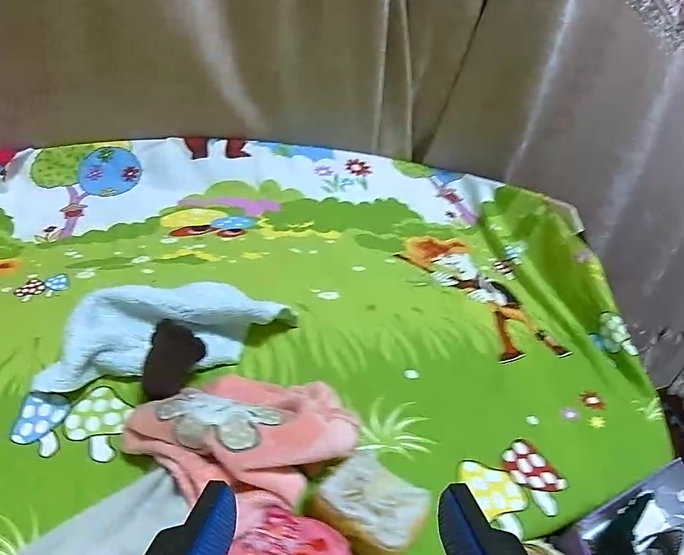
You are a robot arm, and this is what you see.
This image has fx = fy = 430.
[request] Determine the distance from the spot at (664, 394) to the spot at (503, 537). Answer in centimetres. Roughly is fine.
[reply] 202 cm.
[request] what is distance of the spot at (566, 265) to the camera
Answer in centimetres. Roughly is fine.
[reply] 53 cm.
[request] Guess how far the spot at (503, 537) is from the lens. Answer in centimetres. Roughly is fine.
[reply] 8 cm.
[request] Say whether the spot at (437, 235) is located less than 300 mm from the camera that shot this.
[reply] No.
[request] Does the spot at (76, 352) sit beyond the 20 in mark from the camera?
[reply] No.
